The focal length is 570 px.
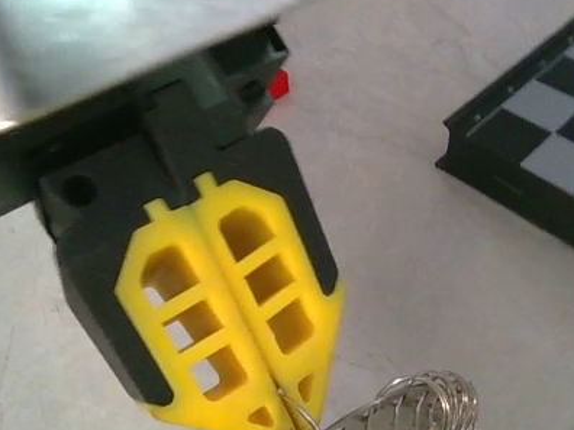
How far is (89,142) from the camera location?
0.108 meters

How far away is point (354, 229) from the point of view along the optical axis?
39.2cm

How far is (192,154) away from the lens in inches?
4.29

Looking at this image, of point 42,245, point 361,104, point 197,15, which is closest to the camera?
point 197,15

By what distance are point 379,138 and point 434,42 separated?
13.5 cm

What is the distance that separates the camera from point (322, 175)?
426 mm

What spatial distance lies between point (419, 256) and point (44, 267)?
255mm

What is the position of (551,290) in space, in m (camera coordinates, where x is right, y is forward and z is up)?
(0.164, 0.350, -0.047)

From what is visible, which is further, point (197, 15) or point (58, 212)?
point (58, 212)

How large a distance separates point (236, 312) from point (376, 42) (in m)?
0.460

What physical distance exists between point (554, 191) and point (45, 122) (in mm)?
327

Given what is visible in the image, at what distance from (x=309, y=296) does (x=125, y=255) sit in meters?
0.041

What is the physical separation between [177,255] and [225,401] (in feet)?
0.104

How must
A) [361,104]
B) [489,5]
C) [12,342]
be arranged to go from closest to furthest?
[12,342], [361,104], [489,5]

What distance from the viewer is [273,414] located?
12.0 centimetres

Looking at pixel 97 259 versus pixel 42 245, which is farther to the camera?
pixel 42 245

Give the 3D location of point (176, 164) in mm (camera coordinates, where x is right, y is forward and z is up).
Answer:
(-21, 107, 9)

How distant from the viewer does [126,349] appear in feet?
0.339

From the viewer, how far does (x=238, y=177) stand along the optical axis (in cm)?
11.3

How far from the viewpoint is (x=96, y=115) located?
0.102 metres

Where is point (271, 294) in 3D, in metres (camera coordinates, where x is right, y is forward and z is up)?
(-0.003, 0.121, -0.017)

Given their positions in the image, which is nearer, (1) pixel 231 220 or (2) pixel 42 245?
(1) pixel 231 220

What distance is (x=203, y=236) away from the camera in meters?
0.110
